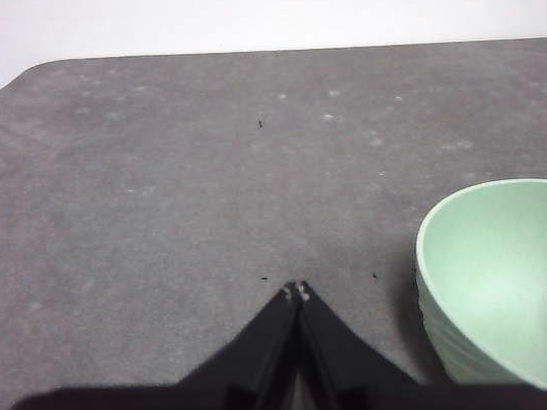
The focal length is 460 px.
**Question:** Roughly how far is the green bowl at (522, 275) from the dark grey table at (168, 184) in the actual scene? Give it in inches.
**Answer:** 11.3 in

**Question:** Are the camera and point (340, 164) separated by more than 40 in? Write 1 for yes and 0 for no.
**Answer:** 0

**Question:** In terms of distance from the camera, does the green bowl at (522, 275) exceed the dark grey table at (168, 184)? Write 1 for yes and 0 for no.
**Answer:** 0

**Question:** Quick one: depth of point (36, 226)? Give it in inches.
**Answer:** 14.6 in

**Question:** Checking: how far is point (291, 331) from my camera right now? Give it in inches.
**Answer:** 4.2 in

**Question:** Depth reading at point (441, 272)? Give it in inches.
**Answer:** 9.3 in

**Question:** In this picture, how far from the camera is point (506, 213)? Give it in inches.
**Answer:** 10.1 in

**Question:** How far is point (199, 18) beyond point (149, 101) as seen from the camera? Give it in inches.
**Answer:** 5.8 in

